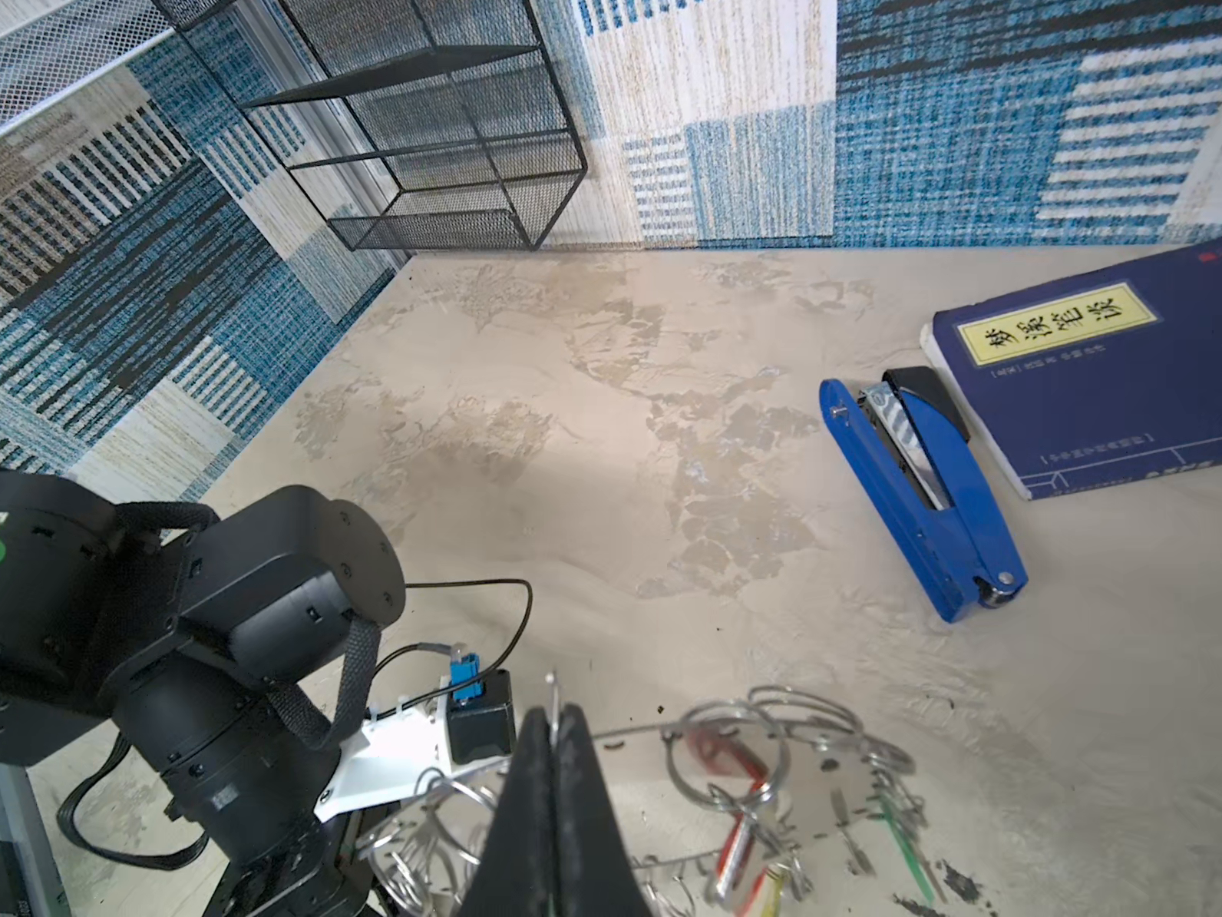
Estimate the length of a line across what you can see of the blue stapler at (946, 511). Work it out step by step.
True size ~ 13.9 cm
Edges: (874, 384), (1000, 605)
Size in the image = sqrt((1000 - 874)**2 + (605 - 384)**2) = 254 px
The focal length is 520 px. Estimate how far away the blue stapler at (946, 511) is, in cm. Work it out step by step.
Depth = focal length * true size / size in the image = 520 * 13.9 / 254 = 28.5 cm
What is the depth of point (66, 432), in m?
0.584
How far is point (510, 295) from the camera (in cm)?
63.1
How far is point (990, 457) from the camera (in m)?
0.307
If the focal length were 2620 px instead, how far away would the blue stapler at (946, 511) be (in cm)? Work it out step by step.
Depth = focal length * true size / size in the image = 2620 * 13.9 / 254 = 143.4 cm
